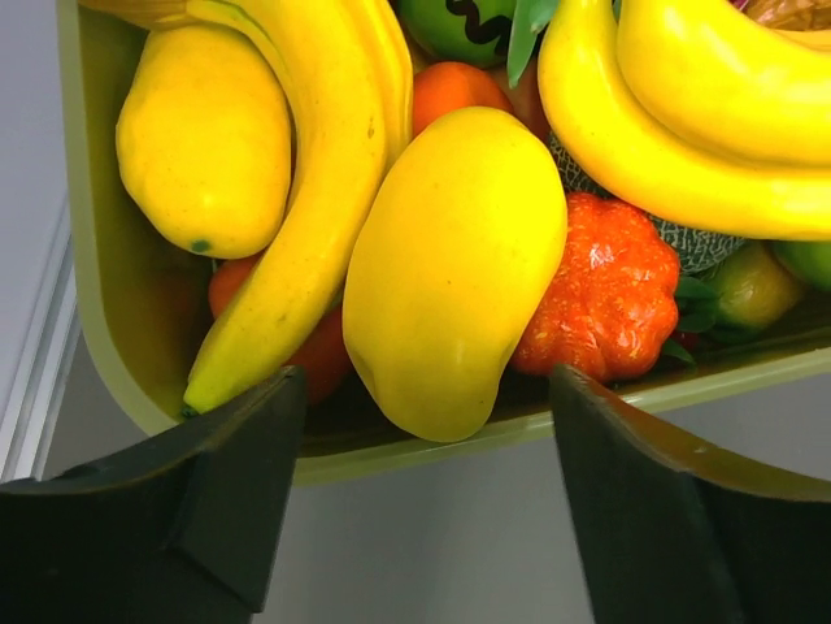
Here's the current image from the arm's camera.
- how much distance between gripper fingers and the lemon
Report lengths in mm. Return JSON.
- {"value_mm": 119}
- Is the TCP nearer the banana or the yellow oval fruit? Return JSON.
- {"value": "yellow oval fruit"}
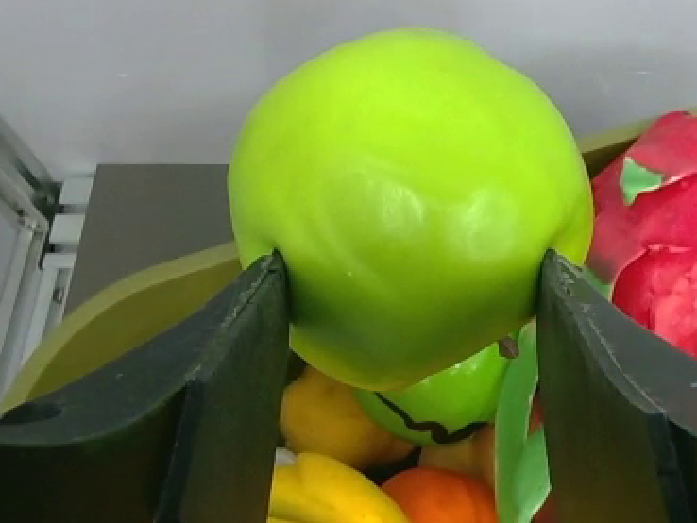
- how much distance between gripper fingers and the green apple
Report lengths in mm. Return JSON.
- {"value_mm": 26}
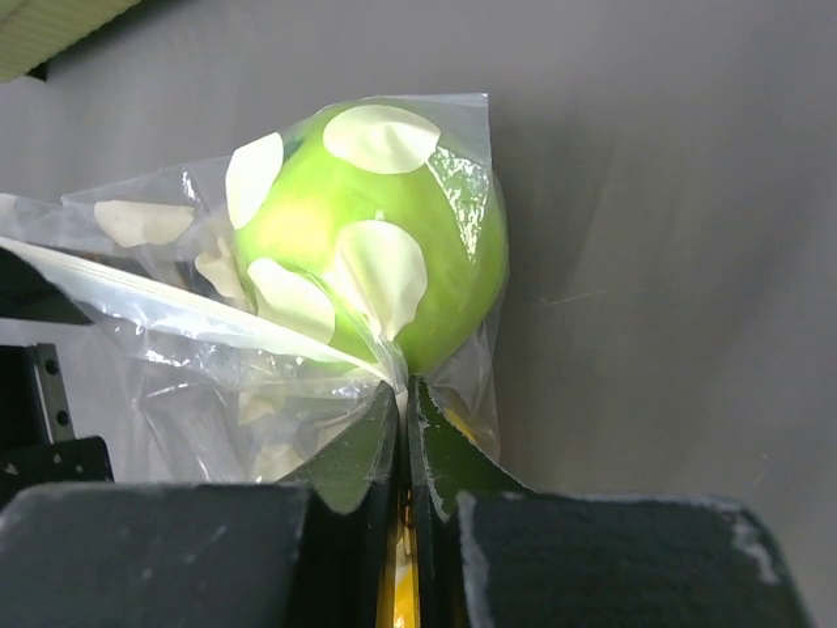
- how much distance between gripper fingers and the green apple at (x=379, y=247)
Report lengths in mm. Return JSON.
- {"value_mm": 45}
